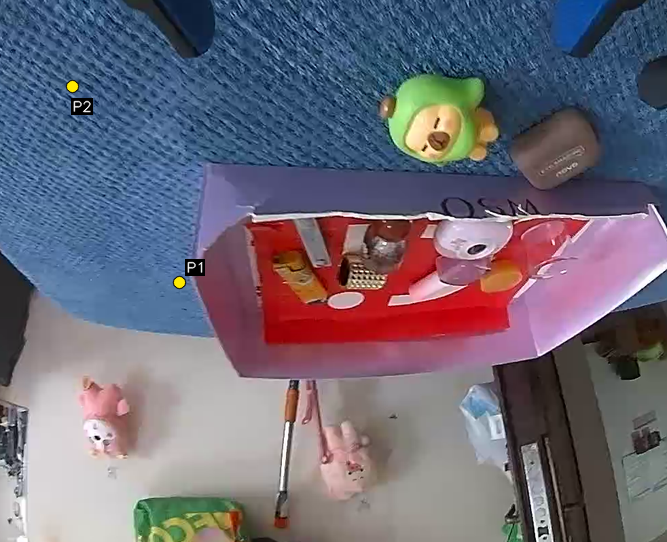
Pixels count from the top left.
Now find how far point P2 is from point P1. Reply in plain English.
~0.209 metres
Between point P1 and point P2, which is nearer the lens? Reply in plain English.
Pretty sure it's point P2.
